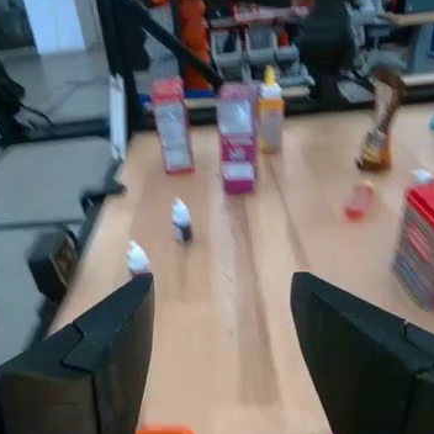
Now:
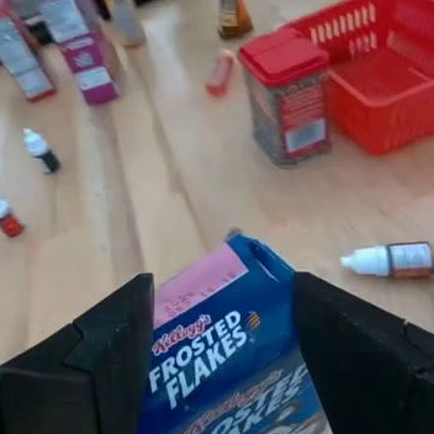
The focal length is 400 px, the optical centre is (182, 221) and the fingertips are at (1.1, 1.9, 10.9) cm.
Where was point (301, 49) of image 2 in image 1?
out of view
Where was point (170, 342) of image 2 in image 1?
out of view
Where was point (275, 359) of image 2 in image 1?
out of view
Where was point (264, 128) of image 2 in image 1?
[411, 265]
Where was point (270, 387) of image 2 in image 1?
out of view
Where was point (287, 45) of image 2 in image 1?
out of view
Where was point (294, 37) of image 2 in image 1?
out of view
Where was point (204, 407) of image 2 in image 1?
out of view
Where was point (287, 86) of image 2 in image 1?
out of view
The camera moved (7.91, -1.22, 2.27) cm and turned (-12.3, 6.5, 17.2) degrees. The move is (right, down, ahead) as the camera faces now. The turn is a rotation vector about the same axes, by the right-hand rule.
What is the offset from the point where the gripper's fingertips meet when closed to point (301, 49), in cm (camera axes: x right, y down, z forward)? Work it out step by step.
Match in image 1: out of view, so can't triangulate
Depth by eye ≈ 27.1 cm
Right of the camera = (x − centre x) × depth ÷ focal length = (301 − 182) × 27.1 ÷ 400 = 8.1 cm
Down from the camera = (y − centre y) × depth ÷ focal length = (49 − 221) × 27.1 ÷ 400 = -11.7 cm
Offset = (right, down, depth) − fingertips = (8.1, -11.7, 27.1) − (1.1, 1.9, 10.9) = (7.0, -13.6, 16.2) cm
Between the fingers? no
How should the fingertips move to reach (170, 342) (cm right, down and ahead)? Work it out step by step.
Match in image 1: out of view, so can't triangulate
Depth by eye ≈ 10.5 cm
Right of the camera = (x − centre x) × depth ÷ focal length = (170 − 182) × 10.5 ÷ 400 = -0.3 cm
Down from the camera = (y − centre y) × depth ÷ focal length = (342 − 221) × 10.5 ÷ 400 = 3.2 cm
Offset = (right, down, depth) − fingertips = (-0.3, 3.2, 10.5) − (1.1, 1.9, 10.9) = (-1.4, 1.3, -0.4) cm
Between the fingers? maybe
